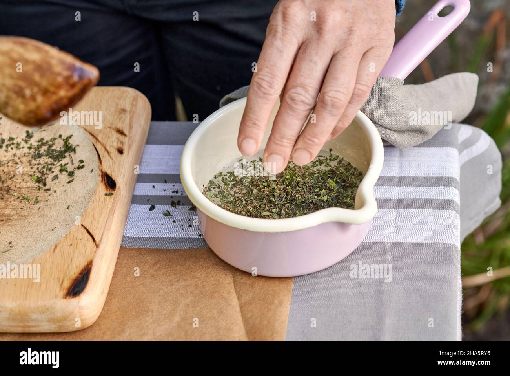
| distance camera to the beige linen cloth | 0.544 metres |
